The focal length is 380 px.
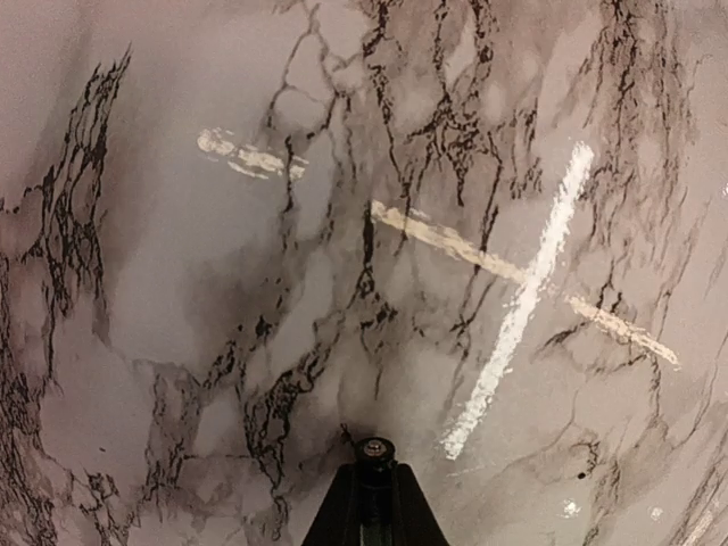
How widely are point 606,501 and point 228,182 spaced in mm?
167

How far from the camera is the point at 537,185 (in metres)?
0.088

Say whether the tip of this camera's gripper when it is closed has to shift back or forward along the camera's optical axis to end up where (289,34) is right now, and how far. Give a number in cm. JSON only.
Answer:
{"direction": "back", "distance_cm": 1.8}

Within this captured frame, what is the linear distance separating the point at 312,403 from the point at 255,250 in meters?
0.040

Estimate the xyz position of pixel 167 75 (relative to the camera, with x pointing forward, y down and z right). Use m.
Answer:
(0.074, -0.049, -0.049)

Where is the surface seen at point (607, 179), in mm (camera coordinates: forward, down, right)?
(89, -28, 65)

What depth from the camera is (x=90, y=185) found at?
0.077 metres

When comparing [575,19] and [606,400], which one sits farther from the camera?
[606,400]

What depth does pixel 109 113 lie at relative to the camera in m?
0.074

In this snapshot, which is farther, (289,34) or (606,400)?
(606,400)

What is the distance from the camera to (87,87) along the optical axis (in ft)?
0.235

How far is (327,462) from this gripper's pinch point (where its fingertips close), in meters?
0.014

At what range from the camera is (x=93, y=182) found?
0.077m

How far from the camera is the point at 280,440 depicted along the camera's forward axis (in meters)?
0.094

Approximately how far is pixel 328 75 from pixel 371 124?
0.015 metres

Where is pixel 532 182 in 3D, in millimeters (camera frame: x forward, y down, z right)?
(88, -24, 40)

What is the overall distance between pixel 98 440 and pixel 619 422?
167mm

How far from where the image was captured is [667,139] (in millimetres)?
89

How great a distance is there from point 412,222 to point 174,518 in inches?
4.55

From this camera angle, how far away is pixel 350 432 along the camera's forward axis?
0.095 m

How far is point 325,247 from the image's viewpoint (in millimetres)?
86

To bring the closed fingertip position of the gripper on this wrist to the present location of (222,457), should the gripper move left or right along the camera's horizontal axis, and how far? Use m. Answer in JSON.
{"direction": "left", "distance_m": 0.042}

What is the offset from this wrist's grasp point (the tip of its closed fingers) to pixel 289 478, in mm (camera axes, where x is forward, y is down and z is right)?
(3, 2, -24)

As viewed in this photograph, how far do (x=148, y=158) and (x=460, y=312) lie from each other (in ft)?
0.276
